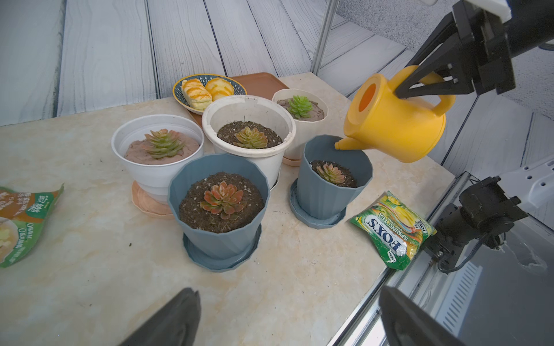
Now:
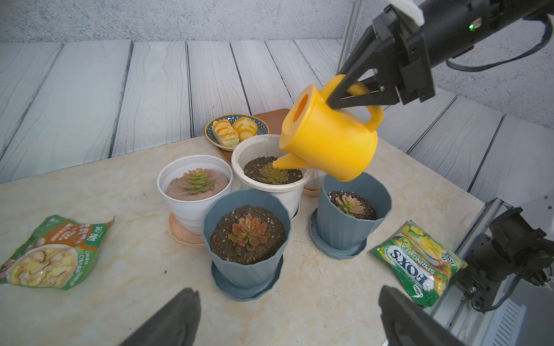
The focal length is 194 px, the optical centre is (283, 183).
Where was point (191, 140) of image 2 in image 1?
[157, 101]
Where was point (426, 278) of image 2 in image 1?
[399, 244]
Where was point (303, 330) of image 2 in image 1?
[281, 296]
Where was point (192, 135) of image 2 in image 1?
[158, 96]
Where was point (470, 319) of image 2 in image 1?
[435, 280]
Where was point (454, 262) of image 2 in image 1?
[426, 229]
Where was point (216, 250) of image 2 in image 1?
[187, 219]
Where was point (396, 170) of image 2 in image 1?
hidden
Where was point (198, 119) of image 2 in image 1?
[164, 77]
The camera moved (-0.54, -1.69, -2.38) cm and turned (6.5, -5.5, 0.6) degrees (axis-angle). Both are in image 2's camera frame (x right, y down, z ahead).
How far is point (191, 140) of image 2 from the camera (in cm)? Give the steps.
Match in image 1: (157, 101)
Lens distortion: small
Corrected for the turn = (157, 101) rotated by (-6.5, 5.5, -0.6) degrees = (185, 131)
Shift in y = 131 - 140 = -9 px, too small to triangulate
Depth by eye ≈ 61.1 cm
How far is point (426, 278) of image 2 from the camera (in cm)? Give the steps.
Match in image 1: (399, 244)
Lens distortion: small, but non-square pixels can throw off triangulation
Depth by eye ≈ 38.2 cm
